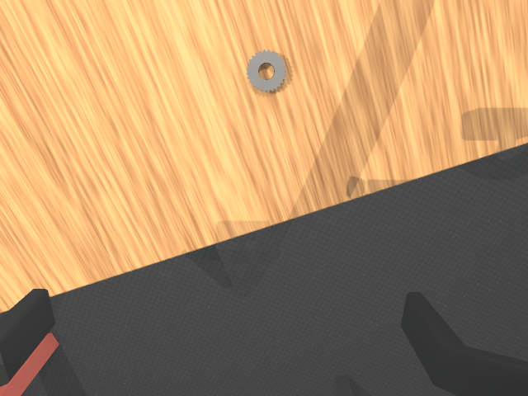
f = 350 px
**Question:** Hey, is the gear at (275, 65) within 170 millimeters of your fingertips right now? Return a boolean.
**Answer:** False

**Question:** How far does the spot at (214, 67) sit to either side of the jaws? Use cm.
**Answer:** Left: 3.6 centimeters

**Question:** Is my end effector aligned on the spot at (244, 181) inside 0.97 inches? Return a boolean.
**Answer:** False

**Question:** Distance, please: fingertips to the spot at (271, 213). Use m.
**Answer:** About 0.313 meters

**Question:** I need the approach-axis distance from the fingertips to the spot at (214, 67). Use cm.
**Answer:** About 30.2 centimeters

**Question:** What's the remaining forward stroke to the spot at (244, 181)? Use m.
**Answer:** About 0.298 meters

